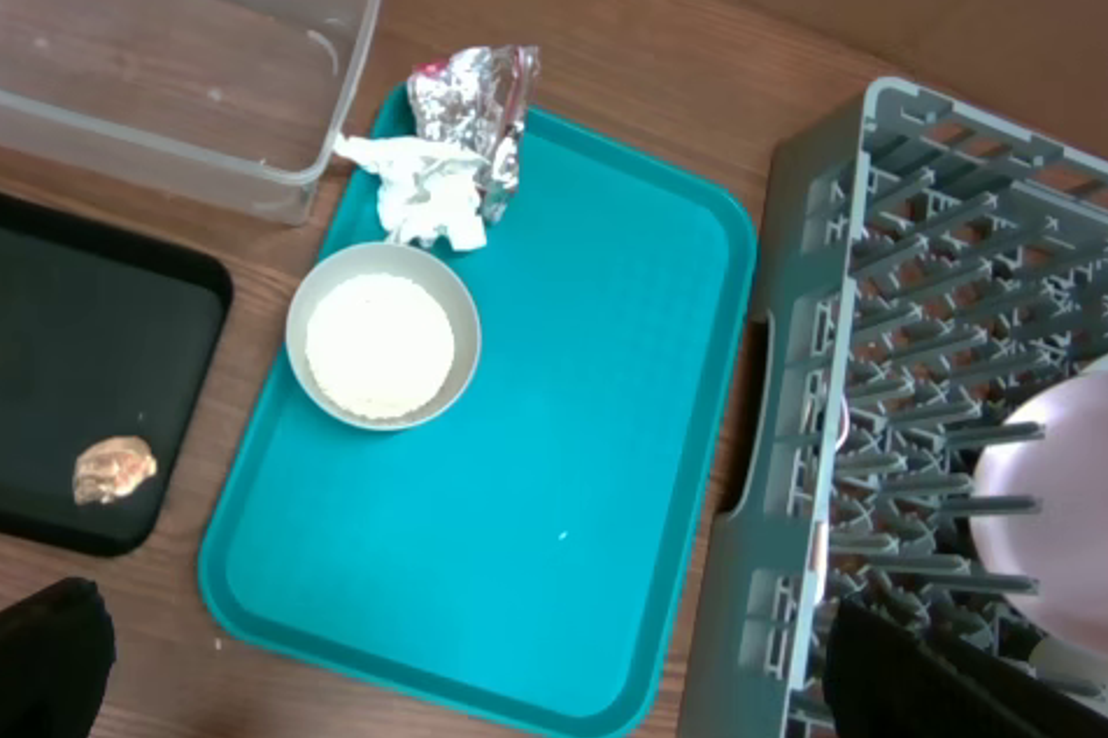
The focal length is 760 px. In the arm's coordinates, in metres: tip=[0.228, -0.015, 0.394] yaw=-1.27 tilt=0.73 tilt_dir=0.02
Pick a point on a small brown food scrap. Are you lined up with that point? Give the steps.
Small brown food scrap: pixel (112, 466)
Spot straight below the gripper: (315, 553)
Error right in the image ≈ -0.122 m
Error up in the image ≈ 0.049 m
Image right, in the arm's axes = (cos(yaw), sin(yaw)) = (cos(-1.27), sin(-1.27)) = (0.296, -0.955)
Image up, in the arm's axes = (-sin(yaw), cos(yaw)) = (0.955, 0.296)
Move = error right * image right + error up * image up = -0.122 * (0.296, -0.955) + 0.049 * (0.955, 0.296) = (0.011, 0.131) m
Target = tip + move = (0.228, -0.015) + (0.011, 0.131) = (0.239, 0.116) m
Distance to move = sqrt(0.011^2 + 0.131^2) = 0.131 m
Lined up (within 0.02 m)? 0.131 >= 0.02, so no
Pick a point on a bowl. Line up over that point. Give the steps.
Bowl: pixel (399, 259)
Spot straight below the gripper: (315, 553)
Error right in the image ≈ 0.042 m
Error up in the image ≈ 0.187 m
Image right, in the arm's axes = (cos(yaw), sin(yaw)) = (cos(-1.27), sin(-1.27)) = (0.296, -0.955)
Image up, in the arm's axes = (-sin(yaw), cos(yaw)) = (0.955, 0.296)
Move = error right * image right + error up * image up = 0.042 * (0.296, -0.955) + 0.187 * (0.955, 0.296) = (0.191, 0.015) m
Target = tip + move = (0.228, -0.015) + (0.191, 0.015) = (0.419, 0.000) m
Distance to move = sqrt(0.191^2 + 0.015^2) = 0.192 m
Lined up before moving (within 0.02 m)? 0.192 >= 0.02, so no
